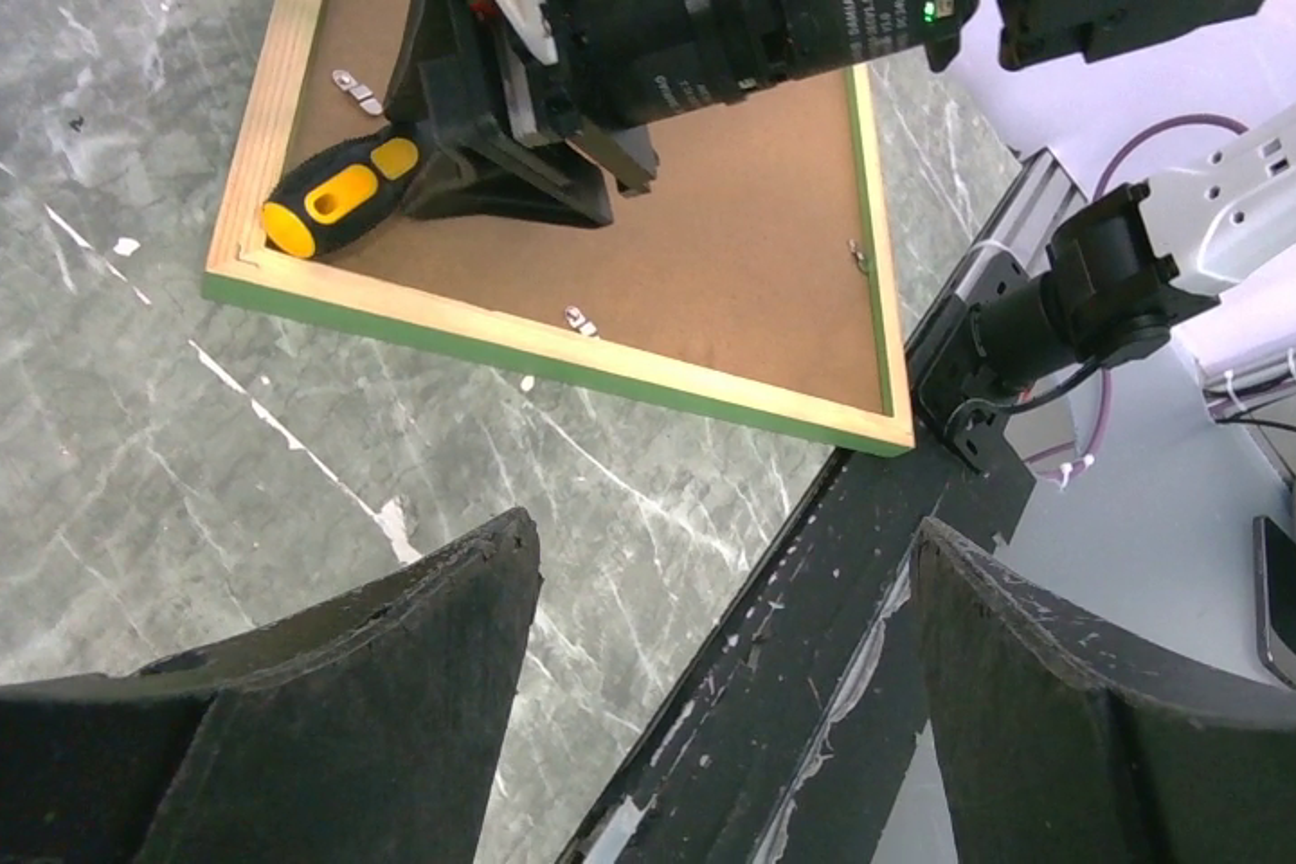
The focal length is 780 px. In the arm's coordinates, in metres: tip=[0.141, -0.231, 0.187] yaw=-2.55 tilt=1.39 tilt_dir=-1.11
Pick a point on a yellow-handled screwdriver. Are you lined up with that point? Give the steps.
Yellow-handled screwdriver: pixel (335, 197)
Going straight down, the gripper lands at: (453, 660)
Error right in the picture ≈ -0.080 m
Error up in the picture ≈ 0.141 m
Picture right, in the arm's axes = (cos(yaw), sin(yaw)) = (cos(-2.55), sin(-2.55)) = (-0.830, -0.558)
Picture up, in the arm's axes = (-sin(yaw), cos(yaw)) = (0.558, -0.830)
Move = error right × picture right + error up × picture up = -0.080 × (-0.830, -0.558) + 0.141 × (0.558, -0.830) = (0.145, -0.072) m
Goal = tip + move = (0.141, -0.231) + (0.145, -0.072) = (0.286, -0.303) m
Distance to move = √(0.145² + (-0.072)²) = 0.162 m
Lined up (within 0.02 m)? 0.162 ≥ 0.02, so no
